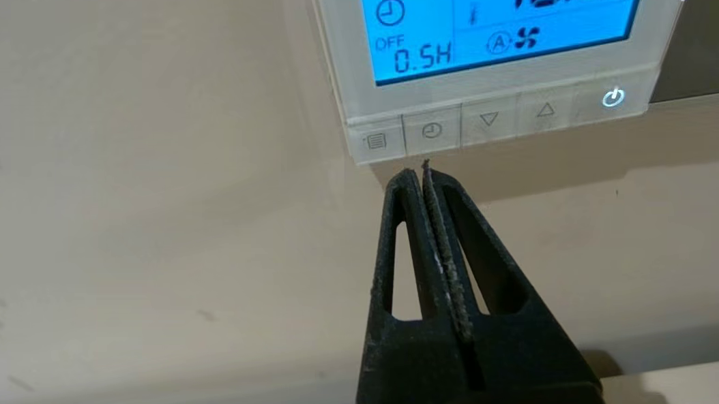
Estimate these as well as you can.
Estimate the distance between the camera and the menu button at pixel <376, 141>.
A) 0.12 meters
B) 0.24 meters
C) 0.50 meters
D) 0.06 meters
A) 0.12 meters

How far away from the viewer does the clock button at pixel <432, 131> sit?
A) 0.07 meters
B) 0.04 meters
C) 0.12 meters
C) 0.12 meters

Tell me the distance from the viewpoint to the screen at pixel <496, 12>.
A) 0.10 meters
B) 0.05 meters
A) 0.10 meters

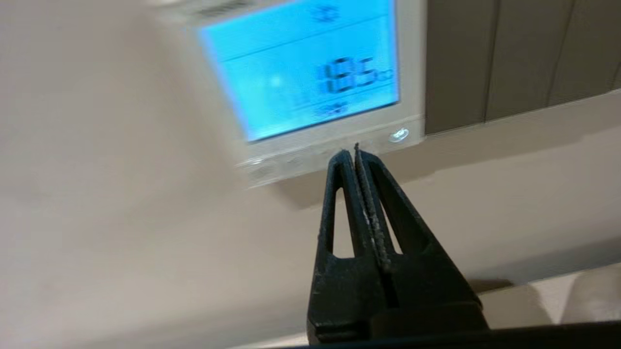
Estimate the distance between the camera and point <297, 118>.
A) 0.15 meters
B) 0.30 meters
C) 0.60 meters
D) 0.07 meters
A) 0.15 meters

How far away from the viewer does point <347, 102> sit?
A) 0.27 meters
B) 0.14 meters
B) 0.14 meters

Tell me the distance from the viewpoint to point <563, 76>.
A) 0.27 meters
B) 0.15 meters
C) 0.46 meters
B) 0.15 meters

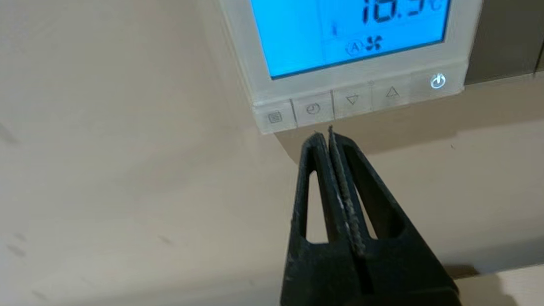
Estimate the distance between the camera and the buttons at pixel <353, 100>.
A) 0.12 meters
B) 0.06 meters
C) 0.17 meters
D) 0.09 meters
A) 0.12 meters

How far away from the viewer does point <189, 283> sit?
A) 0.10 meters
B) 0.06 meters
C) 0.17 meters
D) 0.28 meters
D) 0.28 meters

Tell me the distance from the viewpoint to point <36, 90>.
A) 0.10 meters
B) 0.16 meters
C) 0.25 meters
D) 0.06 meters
B) 0.16 meters

